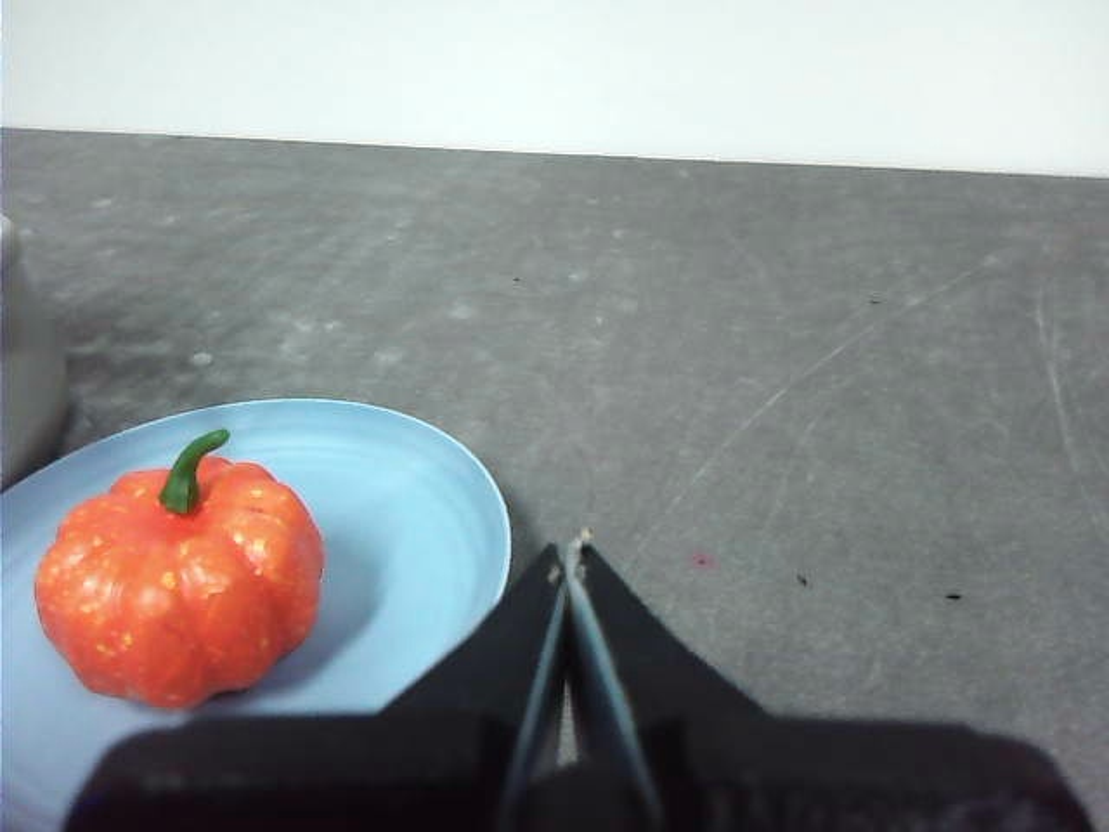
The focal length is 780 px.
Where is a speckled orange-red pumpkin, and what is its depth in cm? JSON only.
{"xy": [179, 585], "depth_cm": 21.9}
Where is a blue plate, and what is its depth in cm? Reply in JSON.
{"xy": [409, 515], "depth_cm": 31.6}
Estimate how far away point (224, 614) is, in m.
0.222
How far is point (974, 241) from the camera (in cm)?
55.2
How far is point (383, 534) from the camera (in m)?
0.308
